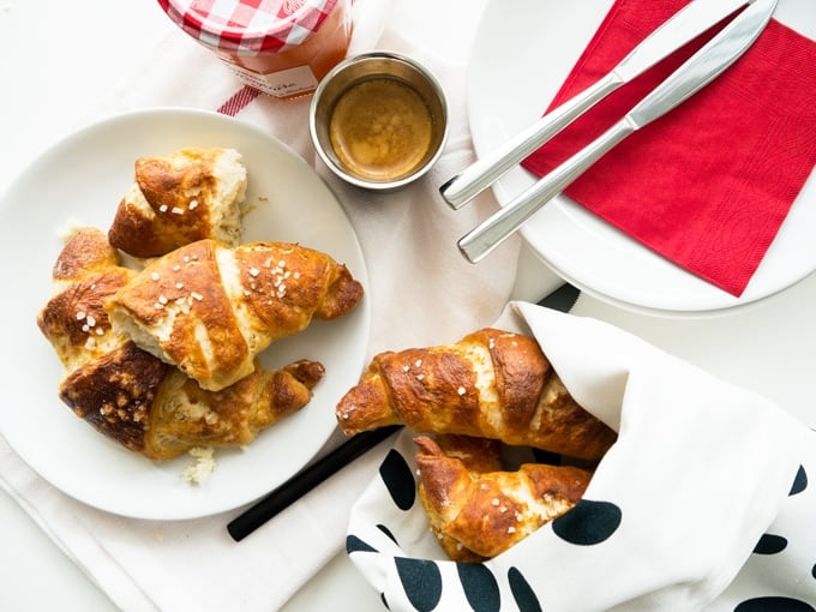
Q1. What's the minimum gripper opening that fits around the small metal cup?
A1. I'd estimate 66 mm.

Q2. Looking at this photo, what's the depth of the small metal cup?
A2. That's 543 mm.

